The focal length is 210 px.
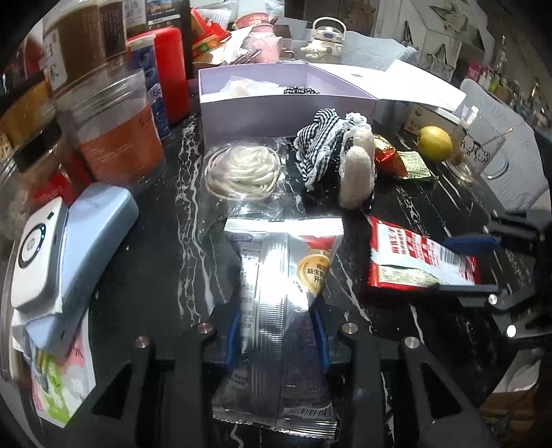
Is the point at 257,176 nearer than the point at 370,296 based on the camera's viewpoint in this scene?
No

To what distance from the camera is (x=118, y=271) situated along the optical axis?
5.05 inches

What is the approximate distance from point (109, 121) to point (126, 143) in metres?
0.027

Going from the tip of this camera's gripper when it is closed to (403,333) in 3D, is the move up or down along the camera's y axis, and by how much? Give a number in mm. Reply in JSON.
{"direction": "down", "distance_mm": 34}

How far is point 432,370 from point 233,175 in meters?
0.176

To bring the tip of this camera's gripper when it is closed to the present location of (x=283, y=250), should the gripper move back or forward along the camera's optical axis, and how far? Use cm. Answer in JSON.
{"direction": "back", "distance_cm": 3.2}

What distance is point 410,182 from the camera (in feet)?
0.680

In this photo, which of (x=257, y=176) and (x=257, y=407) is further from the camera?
(x=257, y=176)

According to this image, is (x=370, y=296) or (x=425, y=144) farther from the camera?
(x=425, y=144)

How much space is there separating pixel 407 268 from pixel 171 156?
250mm

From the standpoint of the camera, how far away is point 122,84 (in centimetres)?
10.0

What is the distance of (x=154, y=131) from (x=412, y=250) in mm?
242

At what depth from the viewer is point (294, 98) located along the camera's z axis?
19.4cm

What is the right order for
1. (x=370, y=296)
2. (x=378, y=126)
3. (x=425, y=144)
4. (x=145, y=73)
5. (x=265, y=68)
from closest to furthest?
(x=370, y=296)
(x=145, y=73)
(x=425, y=144)
(x=378, y=126)
(x=265, y=68)

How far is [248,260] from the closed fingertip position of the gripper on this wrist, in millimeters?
42

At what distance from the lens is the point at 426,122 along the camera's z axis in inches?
10.45

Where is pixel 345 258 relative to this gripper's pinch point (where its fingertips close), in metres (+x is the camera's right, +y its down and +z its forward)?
(0.051, -0.016, 0.016)

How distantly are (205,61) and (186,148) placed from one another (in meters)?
0.252

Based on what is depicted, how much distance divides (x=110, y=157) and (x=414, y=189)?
307mm

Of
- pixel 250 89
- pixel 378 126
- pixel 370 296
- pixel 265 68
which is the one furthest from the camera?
pixel 265 68

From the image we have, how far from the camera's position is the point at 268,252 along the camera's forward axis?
9.8 centimetres

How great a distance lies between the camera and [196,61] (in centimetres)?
29.0

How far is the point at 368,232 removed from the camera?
0.161 meters

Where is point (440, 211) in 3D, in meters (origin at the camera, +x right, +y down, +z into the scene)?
(0.187, -0.024, 0.185)

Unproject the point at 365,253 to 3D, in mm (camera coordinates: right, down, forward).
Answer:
(69, 15, 150)

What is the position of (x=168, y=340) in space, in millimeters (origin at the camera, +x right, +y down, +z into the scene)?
(-43, 44, 70)

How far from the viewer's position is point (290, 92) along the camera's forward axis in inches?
11.22
